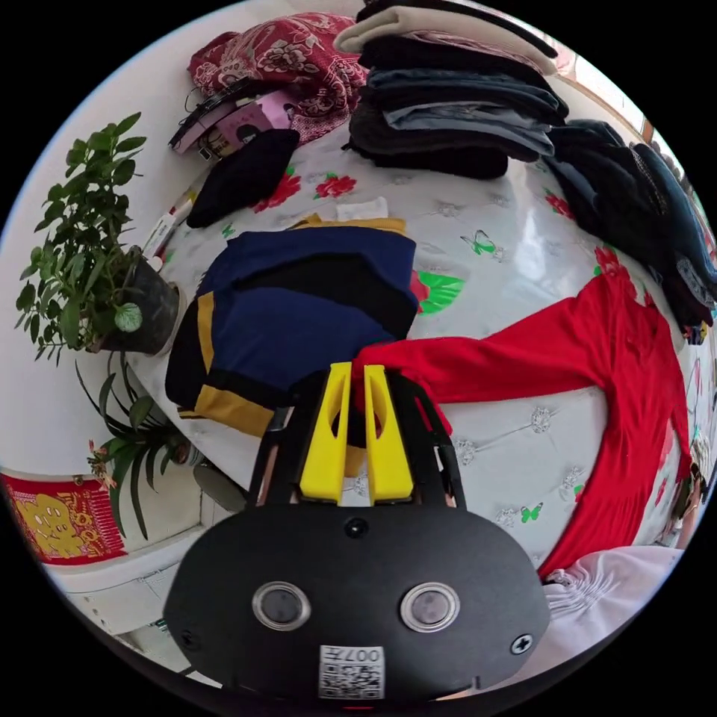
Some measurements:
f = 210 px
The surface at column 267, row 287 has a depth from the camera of 0.215 m.
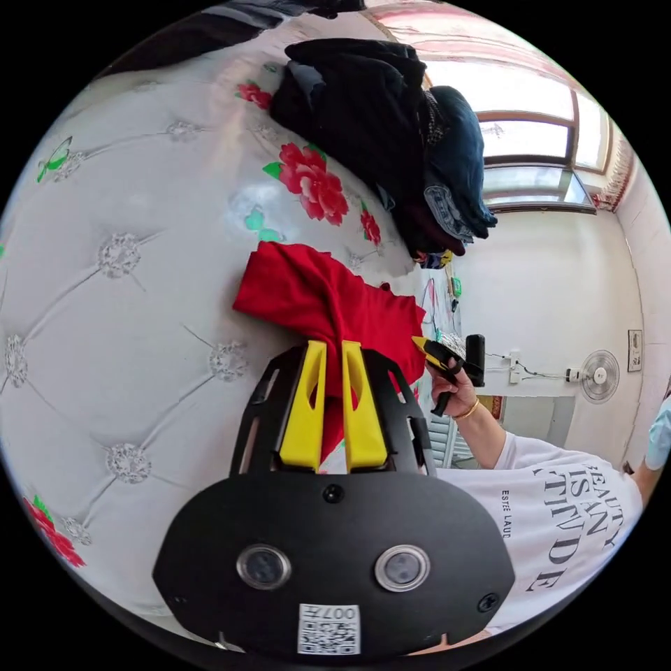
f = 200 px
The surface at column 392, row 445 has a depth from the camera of 0.065 m.
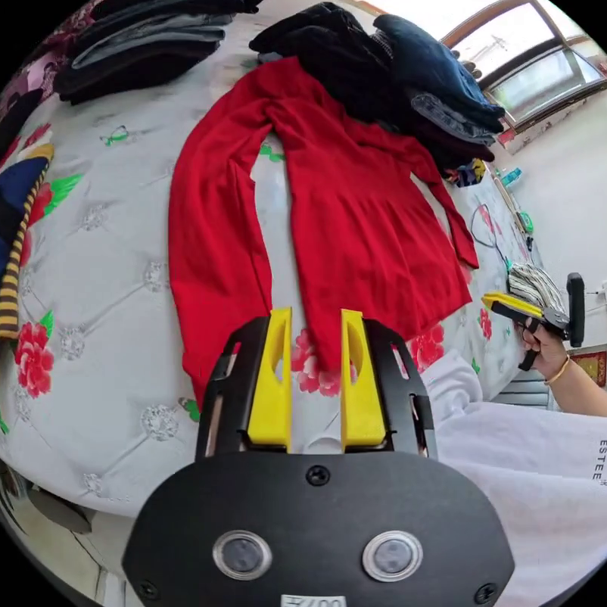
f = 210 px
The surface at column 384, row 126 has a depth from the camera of 0.439 m.
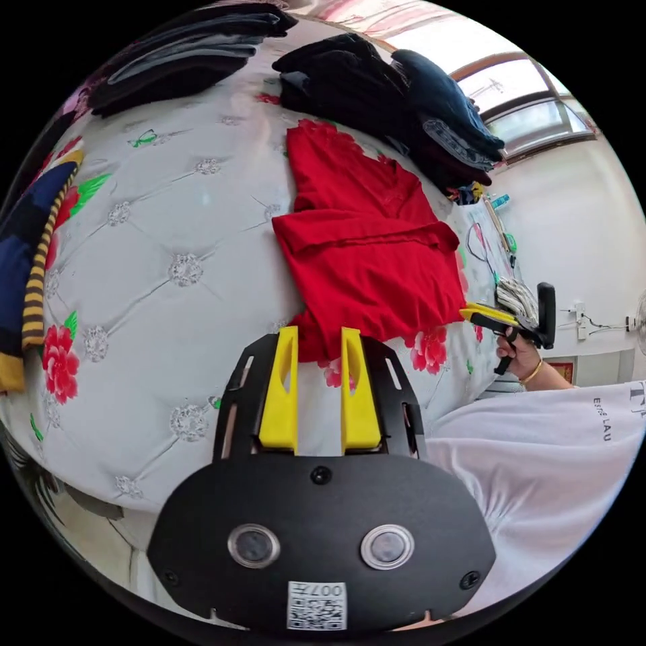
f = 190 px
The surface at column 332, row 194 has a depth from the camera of 0.228 m.
